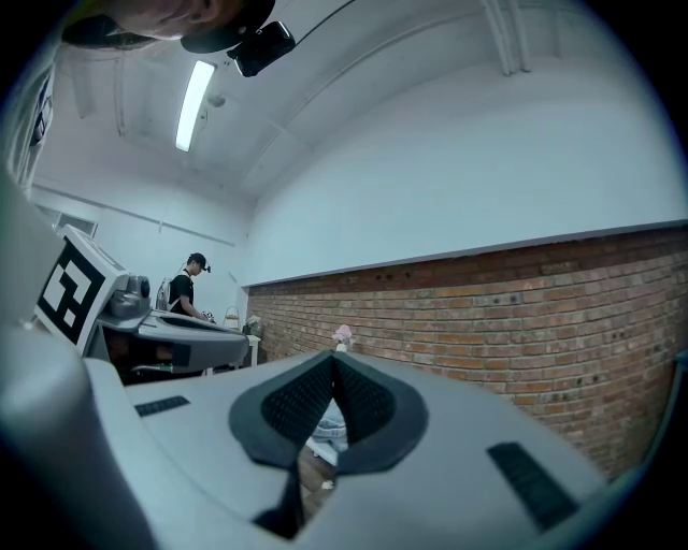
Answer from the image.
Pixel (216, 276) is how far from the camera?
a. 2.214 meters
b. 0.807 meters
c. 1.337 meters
a.
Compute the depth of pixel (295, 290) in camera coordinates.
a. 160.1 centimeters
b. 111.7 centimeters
a.
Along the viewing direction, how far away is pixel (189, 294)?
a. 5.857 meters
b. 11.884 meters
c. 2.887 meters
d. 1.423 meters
d.
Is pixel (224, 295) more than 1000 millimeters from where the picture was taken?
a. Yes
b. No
a.
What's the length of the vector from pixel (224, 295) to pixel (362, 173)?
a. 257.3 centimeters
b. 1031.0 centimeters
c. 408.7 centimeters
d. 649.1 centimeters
a.
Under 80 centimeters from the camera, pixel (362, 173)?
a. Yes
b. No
b.
